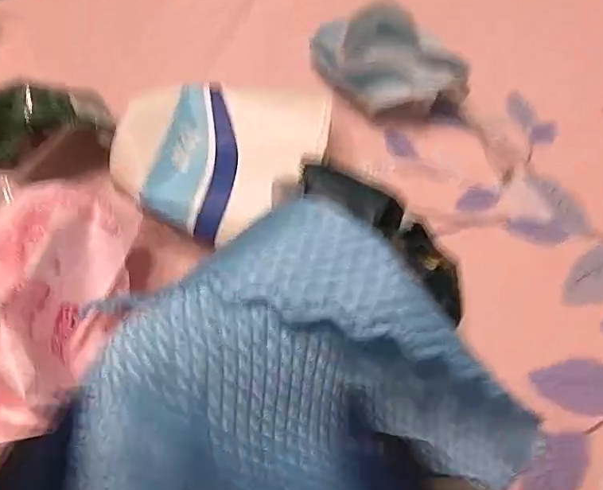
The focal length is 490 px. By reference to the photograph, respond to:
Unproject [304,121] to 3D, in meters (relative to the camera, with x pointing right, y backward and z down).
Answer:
(0.002, -0.197, -0.051)

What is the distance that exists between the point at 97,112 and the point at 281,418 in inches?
7.40

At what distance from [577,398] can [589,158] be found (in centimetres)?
13.0

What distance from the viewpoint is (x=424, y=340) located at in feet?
0.36

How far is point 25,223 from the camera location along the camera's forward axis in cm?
16.0

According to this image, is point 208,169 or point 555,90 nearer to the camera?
point 208,169

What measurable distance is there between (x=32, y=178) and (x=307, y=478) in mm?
185

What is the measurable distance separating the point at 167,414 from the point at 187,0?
330mm

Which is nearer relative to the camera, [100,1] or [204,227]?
[204,227]

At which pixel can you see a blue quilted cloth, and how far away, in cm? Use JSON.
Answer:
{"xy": [235, 431], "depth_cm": 9.5}

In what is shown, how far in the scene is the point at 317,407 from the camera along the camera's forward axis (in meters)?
0.10

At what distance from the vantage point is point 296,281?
112 mm

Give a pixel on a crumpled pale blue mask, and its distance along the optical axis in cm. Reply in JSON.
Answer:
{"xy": [386, 65], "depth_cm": 22.5}

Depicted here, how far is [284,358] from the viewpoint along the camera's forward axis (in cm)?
10.4

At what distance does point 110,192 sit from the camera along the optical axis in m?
0.23

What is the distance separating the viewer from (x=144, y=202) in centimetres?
18.7

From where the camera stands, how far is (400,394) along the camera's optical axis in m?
0.11

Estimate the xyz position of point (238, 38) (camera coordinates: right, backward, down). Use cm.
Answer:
(-3.7, -29.6, -13.4)

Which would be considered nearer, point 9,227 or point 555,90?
point 9,227

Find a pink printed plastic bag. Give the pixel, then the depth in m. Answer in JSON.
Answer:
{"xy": [36, 296], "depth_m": 0.141}
